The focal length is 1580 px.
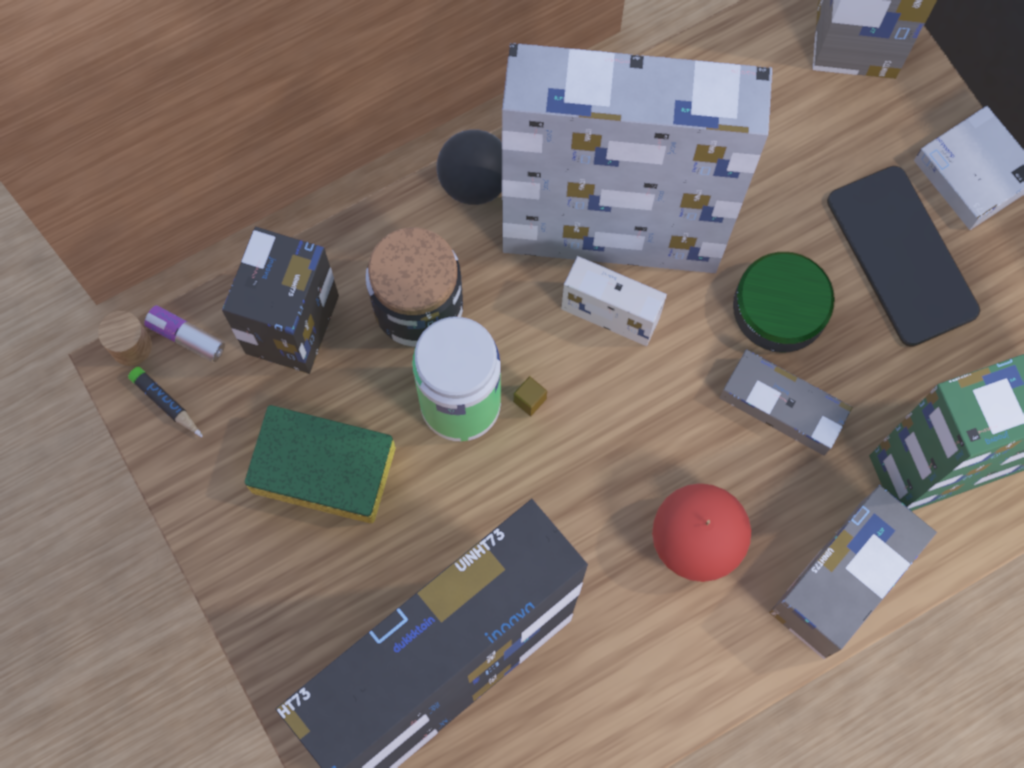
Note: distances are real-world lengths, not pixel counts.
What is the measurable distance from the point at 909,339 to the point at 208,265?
1.151 meters

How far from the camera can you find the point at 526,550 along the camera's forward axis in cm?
104.9

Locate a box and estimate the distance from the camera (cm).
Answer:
[853,573], 126.5 cm

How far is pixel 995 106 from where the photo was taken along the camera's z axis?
1640 mm

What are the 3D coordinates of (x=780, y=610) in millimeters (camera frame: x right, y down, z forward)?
(220, 185, 1292)

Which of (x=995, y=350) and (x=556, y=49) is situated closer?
(x=556, y=49)

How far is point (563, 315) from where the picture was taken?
140.0cm

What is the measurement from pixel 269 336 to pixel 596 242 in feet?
0.961

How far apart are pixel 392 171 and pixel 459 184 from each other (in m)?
0.908

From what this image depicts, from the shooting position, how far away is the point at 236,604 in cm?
132.9

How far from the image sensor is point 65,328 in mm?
2200

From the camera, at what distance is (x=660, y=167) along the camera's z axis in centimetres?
120.4

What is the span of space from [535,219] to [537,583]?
1.297 feet

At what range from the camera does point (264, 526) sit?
1.347m

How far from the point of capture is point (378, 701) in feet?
3.351

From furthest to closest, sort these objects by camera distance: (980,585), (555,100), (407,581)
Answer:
(980,585) → (407,581) → (555,100)

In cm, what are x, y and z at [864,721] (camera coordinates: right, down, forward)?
(45.9, 44.0, 205.8)

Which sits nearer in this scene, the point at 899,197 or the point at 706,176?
the point at 706,176
